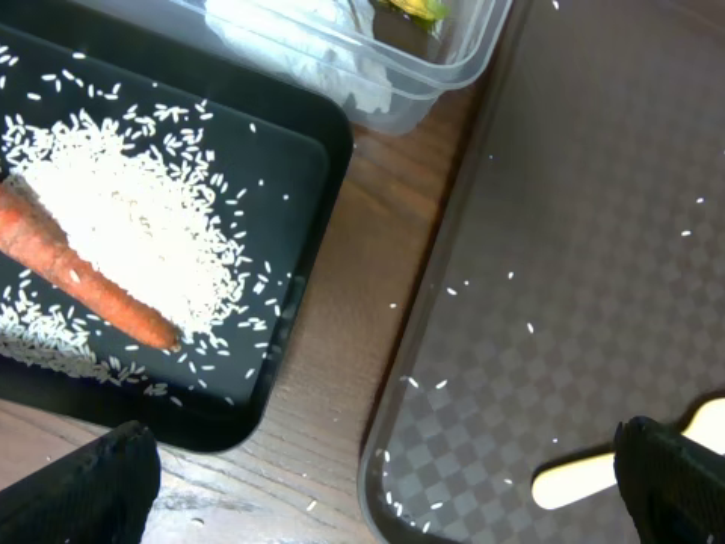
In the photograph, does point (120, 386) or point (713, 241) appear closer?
point (120, 386)

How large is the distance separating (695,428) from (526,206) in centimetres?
17.8

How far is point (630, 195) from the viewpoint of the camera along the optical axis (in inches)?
12.29

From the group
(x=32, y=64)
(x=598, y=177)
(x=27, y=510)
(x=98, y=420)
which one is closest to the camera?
(x=27, y=510)

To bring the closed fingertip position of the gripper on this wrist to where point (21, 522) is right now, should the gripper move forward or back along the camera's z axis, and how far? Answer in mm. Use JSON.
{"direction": "back", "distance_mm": 29}

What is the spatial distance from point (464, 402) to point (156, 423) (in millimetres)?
170

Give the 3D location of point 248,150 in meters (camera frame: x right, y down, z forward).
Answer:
(-0.065, -0.070, 0.285)

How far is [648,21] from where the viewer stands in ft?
1.067

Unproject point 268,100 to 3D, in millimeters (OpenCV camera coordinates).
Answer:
(-52, -94, 272)

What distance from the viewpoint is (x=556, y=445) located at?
29.3 cm

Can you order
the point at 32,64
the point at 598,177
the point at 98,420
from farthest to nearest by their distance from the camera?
the point at 598,177, the point at 32,64, the point at 98,420

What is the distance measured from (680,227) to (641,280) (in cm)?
4.7

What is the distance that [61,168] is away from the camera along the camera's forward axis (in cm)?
27.1

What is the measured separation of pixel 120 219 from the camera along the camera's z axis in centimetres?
27.1

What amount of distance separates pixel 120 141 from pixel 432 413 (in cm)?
23.4

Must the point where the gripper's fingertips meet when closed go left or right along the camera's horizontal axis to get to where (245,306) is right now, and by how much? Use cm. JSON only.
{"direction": "left", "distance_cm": 6.8}

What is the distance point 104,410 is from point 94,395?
0.012 meters

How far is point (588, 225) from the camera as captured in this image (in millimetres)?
307

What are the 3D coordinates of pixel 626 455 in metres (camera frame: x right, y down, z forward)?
(0.049, 0.034, 0.088)

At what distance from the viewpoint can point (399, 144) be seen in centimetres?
30.0

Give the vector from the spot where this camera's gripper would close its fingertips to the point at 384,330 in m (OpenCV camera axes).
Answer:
(0.010, 0.000, 0.194)

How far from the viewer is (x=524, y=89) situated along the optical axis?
0.310m

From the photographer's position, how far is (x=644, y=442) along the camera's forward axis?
81mm

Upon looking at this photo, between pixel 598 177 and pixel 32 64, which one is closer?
pixel 32 64

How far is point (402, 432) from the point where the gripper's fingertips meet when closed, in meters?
0.197

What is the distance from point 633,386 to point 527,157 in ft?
0.521
